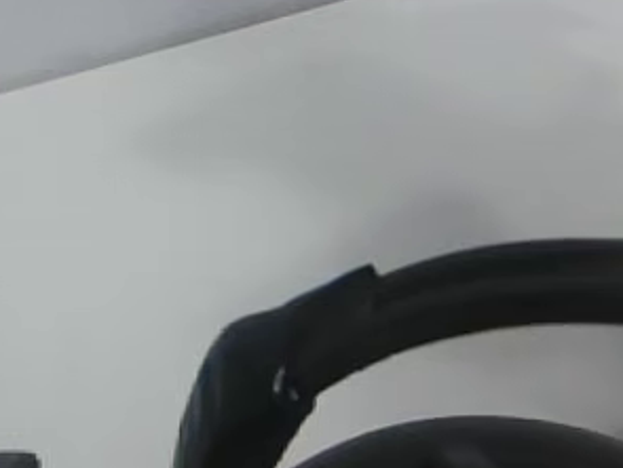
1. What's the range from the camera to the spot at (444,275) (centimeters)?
11.8 centimeters
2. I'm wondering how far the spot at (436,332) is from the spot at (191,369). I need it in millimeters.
216 millimeters
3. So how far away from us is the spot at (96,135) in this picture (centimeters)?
42.4 centimeters
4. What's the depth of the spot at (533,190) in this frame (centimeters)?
39.2 centimeters
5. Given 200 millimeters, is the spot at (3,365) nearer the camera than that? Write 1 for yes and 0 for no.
0
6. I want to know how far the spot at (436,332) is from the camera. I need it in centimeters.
11.8 centimeters
